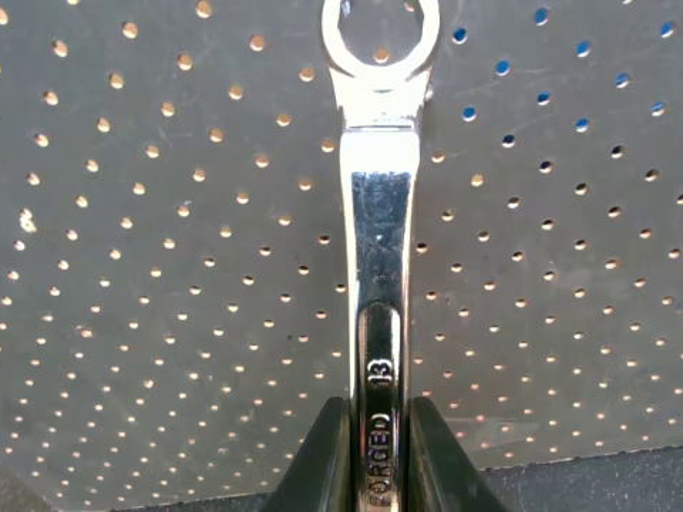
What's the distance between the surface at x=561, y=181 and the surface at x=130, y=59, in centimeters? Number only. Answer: 16
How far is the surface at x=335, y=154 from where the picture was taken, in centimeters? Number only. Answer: 17
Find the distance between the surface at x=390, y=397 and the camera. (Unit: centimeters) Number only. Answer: 8
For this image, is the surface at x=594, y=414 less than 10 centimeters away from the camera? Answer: no
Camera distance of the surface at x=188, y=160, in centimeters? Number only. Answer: 18
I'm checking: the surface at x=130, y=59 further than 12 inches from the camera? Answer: no
